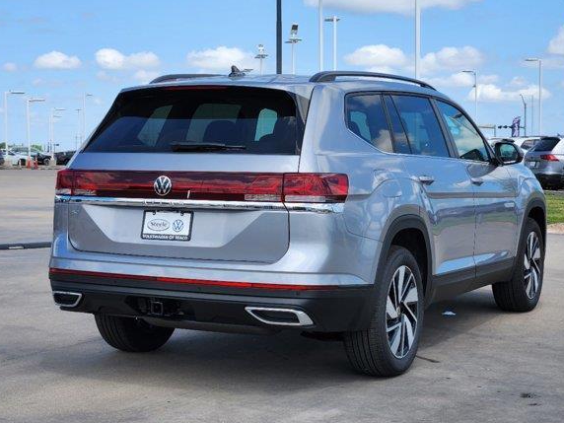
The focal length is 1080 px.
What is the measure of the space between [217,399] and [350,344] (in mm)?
849

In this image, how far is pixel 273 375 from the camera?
6.43 metres

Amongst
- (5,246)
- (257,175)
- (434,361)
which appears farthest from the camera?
(5,246)

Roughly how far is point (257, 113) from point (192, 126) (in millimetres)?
414

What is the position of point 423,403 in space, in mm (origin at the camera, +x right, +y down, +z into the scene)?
(748, 1016, 5683)

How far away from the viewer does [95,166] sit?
6.15 m

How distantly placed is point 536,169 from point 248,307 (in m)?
26.3

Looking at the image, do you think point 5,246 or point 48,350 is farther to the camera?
point 5,246

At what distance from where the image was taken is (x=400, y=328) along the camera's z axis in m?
6.42

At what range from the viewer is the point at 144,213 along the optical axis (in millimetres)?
5952

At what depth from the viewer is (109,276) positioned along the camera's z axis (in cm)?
595

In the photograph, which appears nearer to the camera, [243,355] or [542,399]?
[542,399]

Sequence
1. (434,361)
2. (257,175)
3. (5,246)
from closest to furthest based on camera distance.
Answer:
(257,175), (434,361), (5,246)

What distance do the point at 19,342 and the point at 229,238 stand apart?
7.99ft

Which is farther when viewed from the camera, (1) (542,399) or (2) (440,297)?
(2) (440,297)

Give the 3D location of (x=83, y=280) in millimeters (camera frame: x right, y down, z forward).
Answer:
(-1116, 388, 6052)

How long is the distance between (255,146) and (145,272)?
2.98ft

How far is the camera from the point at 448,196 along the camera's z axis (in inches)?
277

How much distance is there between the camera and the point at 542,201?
355 inches

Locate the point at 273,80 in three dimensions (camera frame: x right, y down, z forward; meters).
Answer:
(-0.05, -0.75, 6.17)

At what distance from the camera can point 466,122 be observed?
8.10 m

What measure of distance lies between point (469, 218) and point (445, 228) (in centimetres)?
50

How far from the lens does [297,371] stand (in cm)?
654
